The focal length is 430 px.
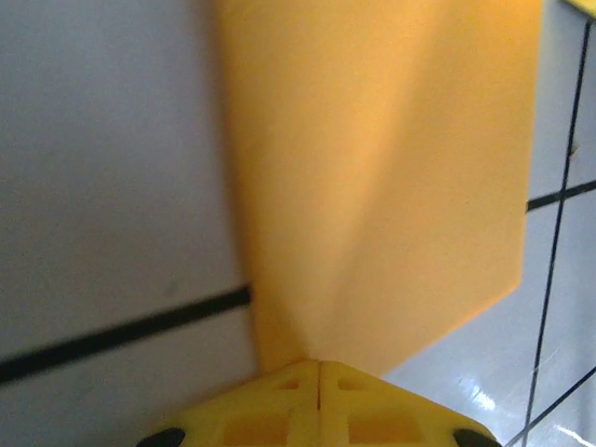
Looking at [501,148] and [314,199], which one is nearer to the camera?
[314,199]

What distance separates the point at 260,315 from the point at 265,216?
0.019 meters

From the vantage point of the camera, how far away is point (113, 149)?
0.061 meters

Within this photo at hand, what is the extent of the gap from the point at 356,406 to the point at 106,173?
2.12 inches

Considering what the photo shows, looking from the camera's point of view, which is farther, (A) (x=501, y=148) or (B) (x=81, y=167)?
(A) (x=501, y=148)

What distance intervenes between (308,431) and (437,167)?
0.067 m

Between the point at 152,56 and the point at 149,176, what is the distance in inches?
0.67

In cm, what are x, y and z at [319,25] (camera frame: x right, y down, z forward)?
(0.4, -3.5, 7.5)

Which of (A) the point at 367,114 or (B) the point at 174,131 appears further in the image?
(A) the point at 367,114

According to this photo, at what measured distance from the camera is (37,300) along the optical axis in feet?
0.194

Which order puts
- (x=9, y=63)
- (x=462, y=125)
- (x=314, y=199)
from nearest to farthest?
(x=9, y=63) → (x=314, y=199) → (x=462, y=125)

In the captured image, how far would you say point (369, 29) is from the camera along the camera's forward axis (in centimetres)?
8.2

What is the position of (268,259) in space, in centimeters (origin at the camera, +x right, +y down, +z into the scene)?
(-0.5, 0.7, 8.0)

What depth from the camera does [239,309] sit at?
79 mm

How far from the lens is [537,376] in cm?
16.6

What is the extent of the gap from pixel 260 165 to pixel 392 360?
0.212ft

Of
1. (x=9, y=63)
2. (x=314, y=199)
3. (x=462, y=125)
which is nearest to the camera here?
(x=9, y=63)

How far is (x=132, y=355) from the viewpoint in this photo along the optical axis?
69mm

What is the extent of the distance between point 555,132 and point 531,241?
35 mm

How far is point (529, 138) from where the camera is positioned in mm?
124

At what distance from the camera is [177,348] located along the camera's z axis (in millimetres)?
73

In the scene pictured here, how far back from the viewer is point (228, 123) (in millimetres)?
70

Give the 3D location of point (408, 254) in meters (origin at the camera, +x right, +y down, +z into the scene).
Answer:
(0.027, 0.007, 0.103)
